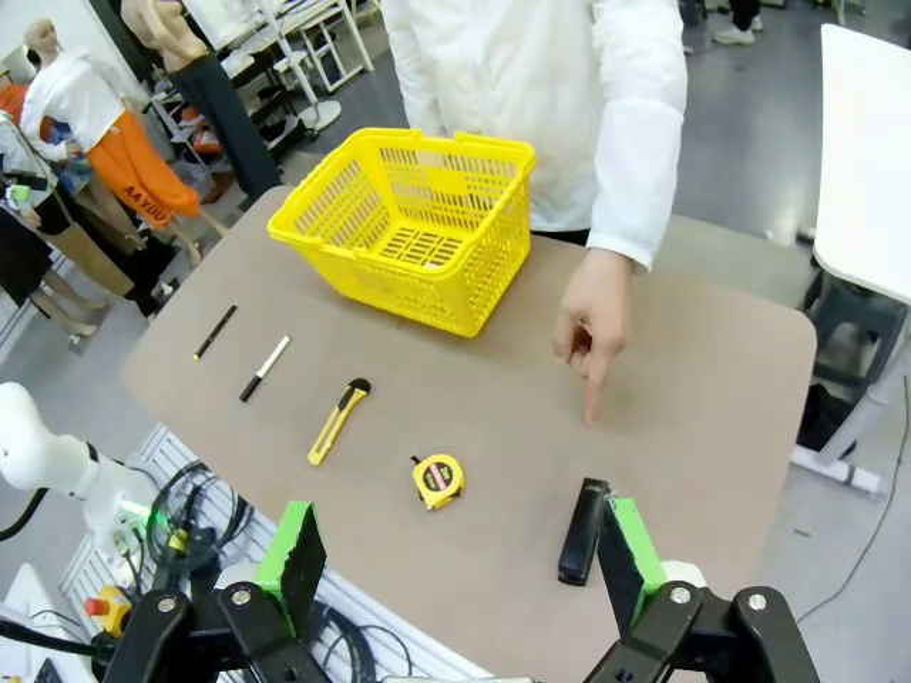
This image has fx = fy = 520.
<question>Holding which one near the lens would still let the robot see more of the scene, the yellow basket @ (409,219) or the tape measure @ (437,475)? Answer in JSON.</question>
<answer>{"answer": "the tape measure"}</answer>
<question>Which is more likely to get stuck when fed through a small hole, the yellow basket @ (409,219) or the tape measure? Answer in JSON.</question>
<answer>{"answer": "the yellow basket"}</answer>
